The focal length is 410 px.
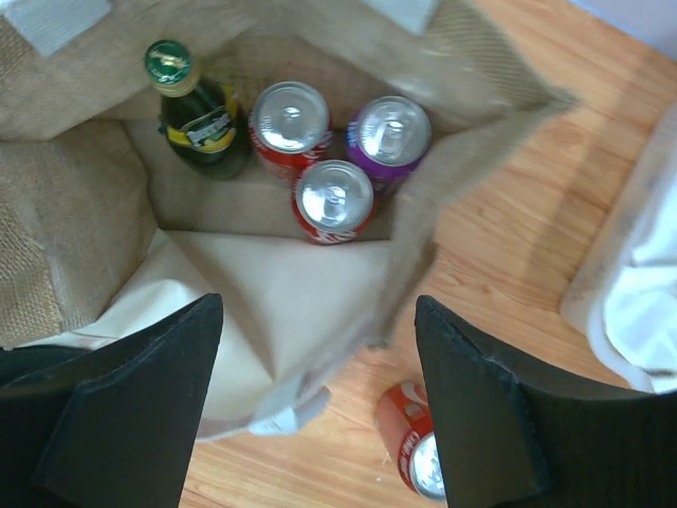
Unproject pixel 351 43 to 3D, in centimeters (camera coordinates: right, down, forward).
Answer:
(1.0, -12.6, 24.9)

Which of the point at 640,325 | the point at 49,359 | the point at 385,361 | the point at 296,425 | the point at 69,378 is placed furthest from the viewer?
the point at 385,361

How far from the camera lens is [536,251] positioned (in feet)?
1.450

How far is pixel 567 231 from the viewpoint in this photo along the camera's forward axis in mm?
446

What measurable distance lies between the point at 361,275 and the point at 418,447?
0.150m

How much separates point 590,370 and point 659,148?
0.242 m

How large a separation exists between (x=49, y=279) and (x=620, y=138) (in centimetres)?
54.9

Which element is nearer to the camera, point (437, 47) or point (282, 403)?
point (437, 47)

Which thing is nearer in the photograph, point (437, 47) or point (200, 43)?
point (437, 47)

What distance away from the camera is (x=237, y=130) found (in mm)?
314

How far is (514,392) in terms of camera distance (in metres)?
0.068

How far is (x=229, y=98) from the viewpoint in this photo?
292mm

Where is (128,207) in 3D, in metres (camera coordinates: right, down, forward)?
(-0.162, -0.034, 0.320)

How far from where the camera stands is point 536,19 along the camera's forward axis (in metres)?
0.449

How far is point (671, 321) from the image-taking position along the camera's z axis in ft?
1.054

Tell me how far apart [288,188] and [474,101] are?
224 mm

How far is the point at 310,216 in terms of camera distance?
30.0 cm
